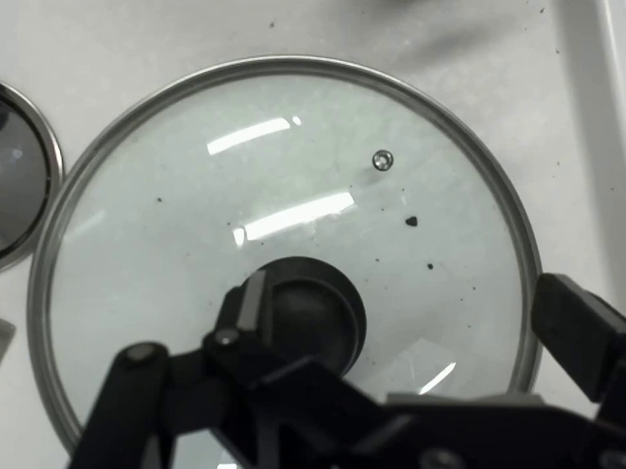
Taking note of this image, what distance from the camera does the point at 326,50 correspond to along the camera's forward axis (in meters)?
0.251

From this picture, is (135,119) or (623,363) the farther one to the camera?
(135,119)

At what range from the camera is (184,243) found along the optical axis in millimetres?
245

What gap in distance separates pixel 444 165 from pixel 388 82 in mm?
52

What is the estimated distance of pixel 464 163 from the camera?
0.251 meters

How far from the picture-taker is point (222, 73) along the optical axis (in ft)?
0.807

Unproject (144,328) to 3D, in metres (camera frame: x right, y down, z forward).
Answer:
(-0.087, 0.049, 0.246)

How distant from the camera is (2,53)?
0.805 ft

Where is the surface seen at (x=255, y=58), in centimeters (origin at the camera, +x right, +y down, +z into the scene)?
(-3.0, -9.0, 24.6)

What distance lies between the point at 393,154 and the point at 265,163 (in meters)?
0.067

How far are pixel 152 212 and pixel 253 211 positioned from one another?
0.051 m

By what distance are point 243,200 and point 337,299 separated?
0.261ft

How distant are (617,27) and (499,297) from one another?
0.504 feet

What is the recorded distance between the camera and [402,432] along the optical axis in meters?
0.078

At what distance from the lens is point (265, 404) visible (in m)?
0.094

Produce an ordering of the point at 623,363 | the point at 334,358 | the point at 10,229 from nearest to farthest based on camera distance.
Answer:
the point at 623,363
the point at 334,358
the point at 10,229

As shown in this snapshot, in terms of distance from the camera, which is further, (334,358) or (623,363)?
(334,358)

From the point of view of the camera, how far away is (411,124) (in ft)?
0.820

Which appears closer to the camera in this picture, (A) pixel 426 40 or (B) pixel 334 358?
(B) pixel 334 358

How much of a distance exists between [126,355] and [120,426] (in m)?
0.021

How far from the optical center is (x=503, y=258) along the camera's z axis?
0.252 meters

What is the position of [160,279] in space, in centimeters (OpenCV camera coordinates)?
(-7.8, 2.3, 24.5)

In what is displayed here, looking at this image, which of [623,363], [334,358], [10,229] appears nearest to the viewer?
[623,363]
